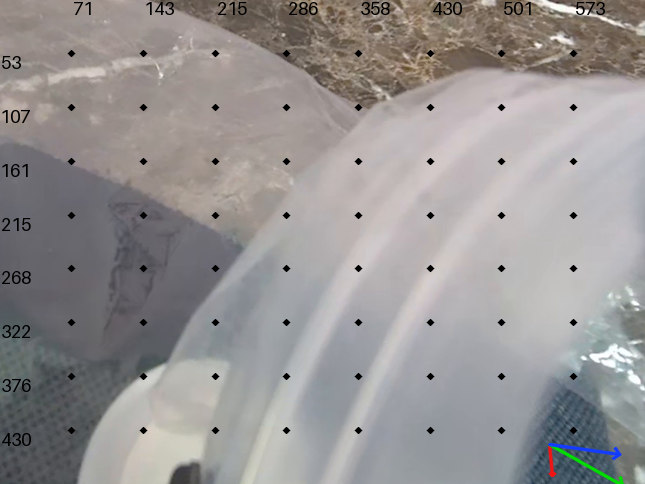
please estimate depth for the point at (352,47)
270 mm from the camera.
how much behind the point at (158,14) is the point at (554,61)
69 mm farther.
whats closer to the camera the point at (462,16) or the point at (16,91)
That's the point at (16,91).
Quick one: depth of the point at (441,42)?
290 mm from the camera.
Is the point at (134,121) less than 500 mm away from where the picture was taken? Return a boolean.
true
